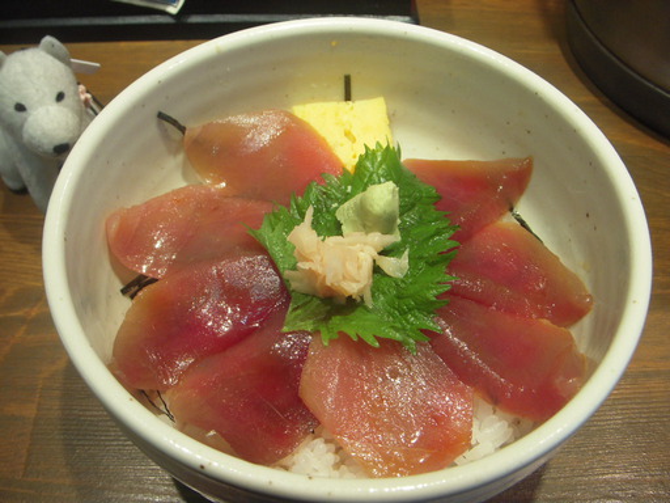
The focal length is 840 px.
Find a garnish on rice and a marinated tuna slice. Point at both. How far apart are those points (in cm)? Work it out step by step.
Garnish on rice: pixel (387, 265), depth ≈ 23.7 cm
Marinated tuna slice: pixel (389, 405), depth ≈ 22.7 cm
Offset across the image ≈ 3.7 cm
Depth offset = 23.7 − 22.7 = 1.0 cm
Distance = √(offset across the image² + depth offset²) = √(3.7² + 1.0²) = 3.8 cm
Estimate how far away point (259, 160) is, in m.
0.28
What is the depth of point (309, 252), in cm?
23.1
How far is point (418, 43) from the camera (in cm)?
28.5
